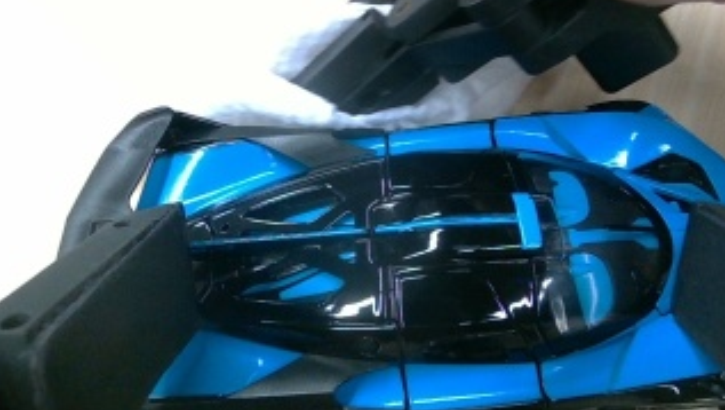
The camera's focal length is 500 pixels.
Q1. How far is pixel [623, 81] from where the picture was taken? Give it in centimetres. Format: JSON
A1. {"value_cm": 10.9}

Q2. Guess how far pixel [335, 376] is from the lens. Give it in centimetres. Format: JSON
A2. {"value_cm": 9.1}

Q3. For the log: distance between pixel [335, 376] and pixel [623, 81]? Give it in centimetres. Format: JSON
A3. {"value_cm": 8.9}

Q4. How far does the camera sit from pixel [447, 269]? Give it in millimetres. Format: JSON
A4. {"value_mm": 86}

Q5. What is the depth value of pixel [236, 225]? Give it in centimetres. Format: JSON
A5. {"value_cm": 9.3}

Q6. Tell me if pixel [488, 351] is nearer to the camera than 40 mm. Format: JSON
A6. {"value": false}

